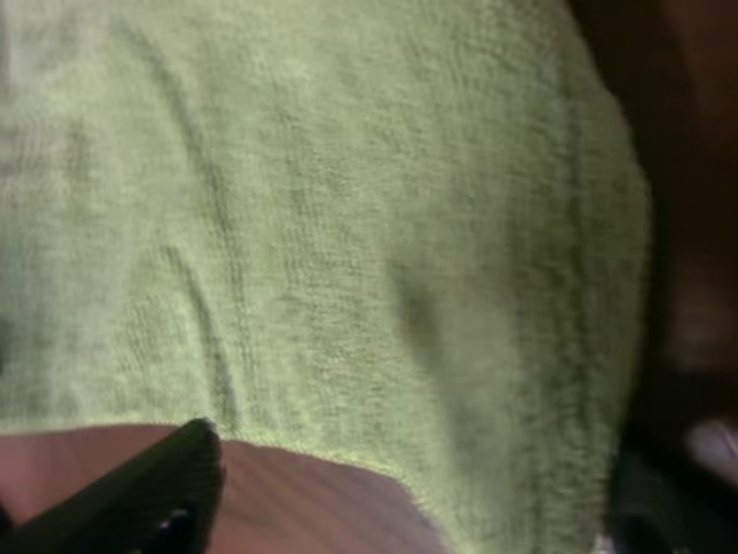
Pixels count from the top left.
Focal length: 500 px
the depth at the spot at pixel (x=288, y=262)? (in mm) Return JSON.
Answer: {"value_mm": 137}
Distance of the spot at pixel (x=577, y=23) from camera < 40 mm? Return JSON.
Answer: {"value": false}
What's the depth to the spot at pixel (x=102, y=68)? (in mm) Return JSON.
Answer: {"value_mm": 186}
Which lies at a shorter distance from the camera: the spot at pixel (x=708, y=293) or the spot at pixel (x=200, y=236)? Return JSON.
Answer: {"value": "spot at pixel (x=708, y=293)"}
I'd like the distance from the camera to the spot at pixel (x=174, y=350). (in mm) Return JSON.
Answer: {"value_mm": 178}
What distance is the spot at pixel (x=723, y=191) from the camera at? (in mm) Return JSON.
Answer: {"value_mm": 74}
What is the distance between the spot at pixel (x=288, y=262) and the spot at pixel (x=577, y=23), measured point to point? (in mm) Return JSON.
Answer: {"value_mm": 88}
